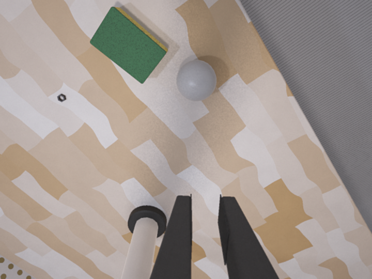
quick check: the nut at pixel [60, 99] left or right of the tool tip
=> left
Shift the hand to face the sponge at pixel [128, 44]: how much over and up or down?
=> 101 mm left and 66 mm up
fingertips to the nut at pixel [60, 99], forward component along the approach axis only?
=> 360 mm
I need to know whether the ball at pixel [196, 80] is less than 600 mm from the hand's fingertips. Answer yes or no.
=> yes
